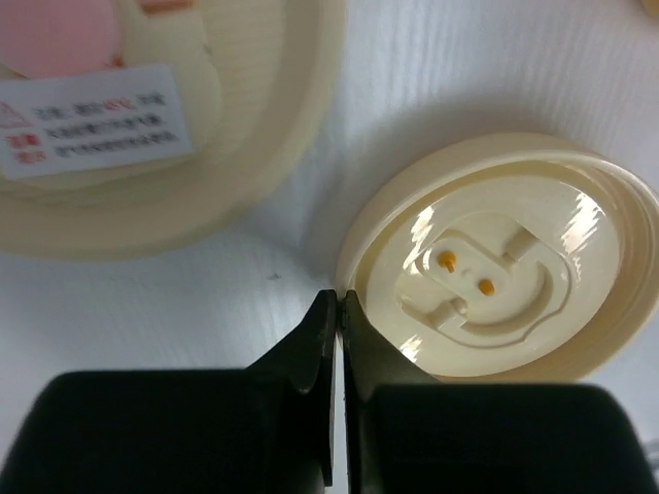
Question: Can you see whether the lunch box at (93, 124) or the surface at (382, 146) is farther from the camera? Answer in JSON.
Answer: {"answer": "surface at (382, 146)"}

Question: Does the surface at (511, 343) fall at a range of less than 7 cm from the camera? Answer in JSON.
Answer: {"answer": false}

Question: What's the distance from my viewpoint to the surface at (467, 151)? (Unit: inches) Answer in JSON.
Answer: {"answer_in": 4.9}

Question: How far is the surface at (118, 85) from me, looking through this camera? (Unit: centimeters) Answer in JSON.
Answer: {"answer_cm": 8.1}

